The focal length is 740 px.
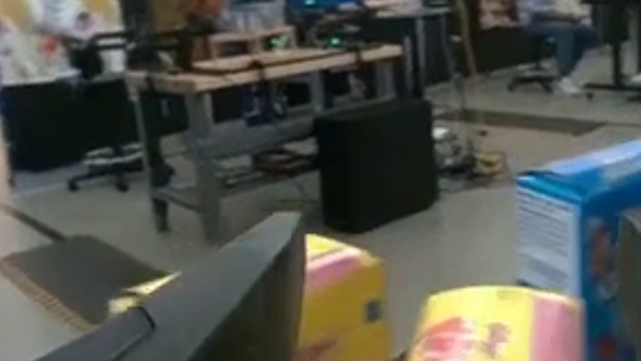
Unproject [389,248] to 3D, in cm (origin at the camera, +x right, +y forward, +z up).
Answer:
(31.6, 327.9, -29.8)

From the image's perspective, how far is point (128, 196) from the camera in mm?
4506

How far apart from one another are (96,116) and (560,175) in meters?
4.868

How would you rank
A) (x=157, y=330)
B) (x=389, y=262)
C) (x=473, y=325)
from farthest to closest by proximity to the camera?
1. (x=389, y=262)
2. (x=473, y=325)
3. (x=157, y=330)

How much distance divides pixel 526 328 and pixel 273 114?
3.838 m

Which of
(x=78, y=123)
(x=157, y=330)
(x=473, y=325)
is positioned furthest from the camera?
(x=78, y=123)

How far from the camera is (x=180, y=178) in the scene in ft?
13.899

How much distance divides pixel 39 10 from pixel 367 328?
16.859ft

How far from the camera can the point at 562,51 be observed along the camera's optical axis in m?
5.174

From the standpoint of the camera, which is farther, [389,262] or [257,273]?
[389,262]

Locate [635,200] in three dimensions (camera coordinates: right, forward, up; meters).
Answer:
(0.122, 0.274, -0.008)

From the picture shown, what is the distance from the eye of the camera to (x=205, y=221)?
3606mm

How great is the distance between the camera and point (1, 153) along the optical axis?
16.728 ft

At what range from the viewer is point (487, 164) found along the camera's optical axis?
4.038m

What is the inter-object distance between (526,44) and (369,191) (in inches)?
97.89

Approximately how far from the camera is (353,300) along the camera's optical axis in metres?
0.225

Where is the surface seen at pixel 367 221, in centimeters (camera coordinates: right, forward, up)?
(23.0, 348.9, -18.9)

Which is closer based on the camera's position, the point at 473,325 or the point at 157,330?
the point at 157,330

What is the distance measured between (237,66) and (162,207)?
1077 mm

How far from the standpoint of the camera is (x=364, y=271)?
226 mm

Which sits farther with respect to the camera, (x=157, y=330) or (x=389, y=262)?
(x=389, y=262)

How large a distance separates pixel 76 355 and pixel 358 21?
12.606 feet

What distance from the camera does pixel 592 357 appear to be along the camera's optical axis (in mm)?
283
